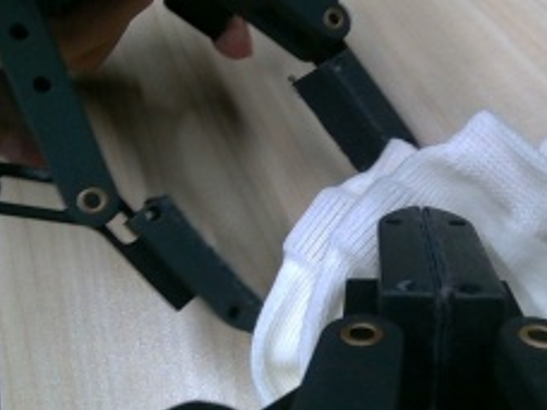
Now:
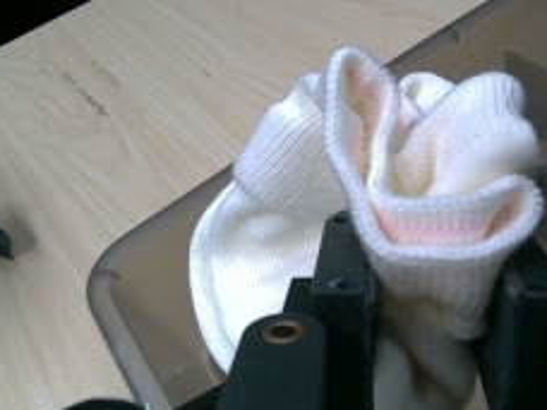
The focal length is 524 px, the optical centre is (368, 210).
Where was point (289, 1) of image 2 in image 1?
out of view
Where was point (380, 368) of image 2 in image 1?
moved
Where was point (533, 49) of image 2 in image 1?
out of view
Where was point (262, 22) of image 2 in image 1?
out of view
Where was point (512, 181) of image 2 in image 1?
moved
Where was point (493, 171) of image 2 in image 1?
moved
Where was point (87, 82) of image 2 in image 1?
out of view
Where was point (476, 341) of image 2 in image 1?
on the gripper
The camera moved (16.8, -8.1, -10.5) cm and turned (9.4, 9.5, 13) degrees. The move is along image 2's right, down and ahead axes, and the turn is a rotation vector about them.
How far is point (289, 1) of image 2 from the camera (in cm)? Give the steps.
Match in image 1: out of view, so can't triangulate
Estimated depth: about 47.0 cm
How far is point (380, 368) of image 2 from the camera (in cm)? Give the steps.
Match in image 1: it moved, so can't triangulate
Estimated depth: about 8.6 cm
